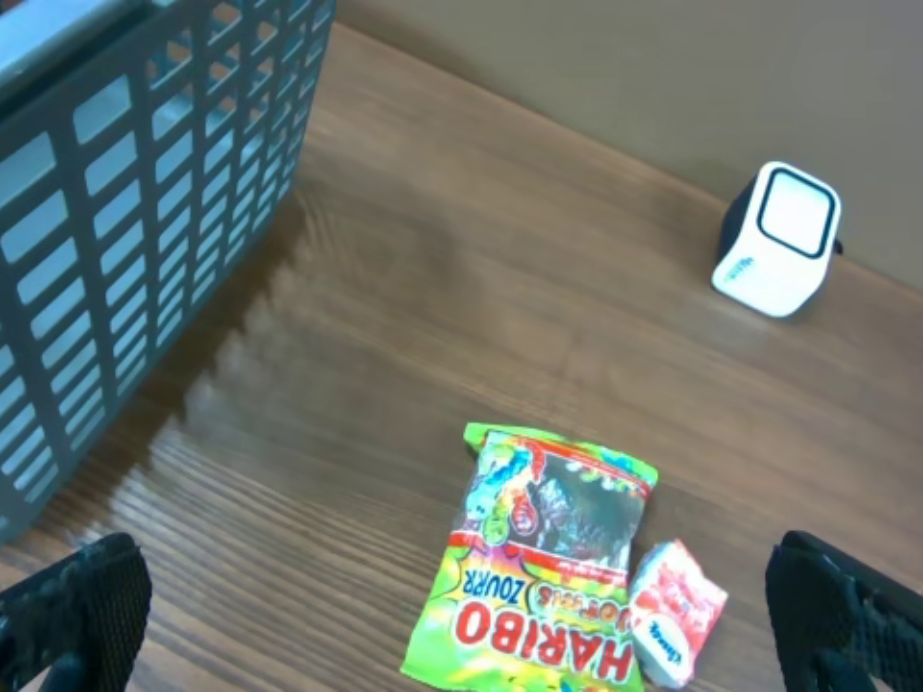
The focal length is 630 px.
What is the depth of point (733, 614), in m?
0.425
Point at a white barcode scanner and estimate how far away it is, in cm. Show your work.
Pixel: (781, 218)
Edges: (746, 302), (810, 175)
Apparent size = √((810 - 746)² + (302 - 175)²) = 142 px
Actual size ≈ 13.9 cm
Distance = focal length × actual size / apparent size = 630 × 13.9 / 142 = 61.7 cm
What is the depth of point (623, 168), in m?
0.682
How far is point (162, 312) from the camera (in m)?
0.341
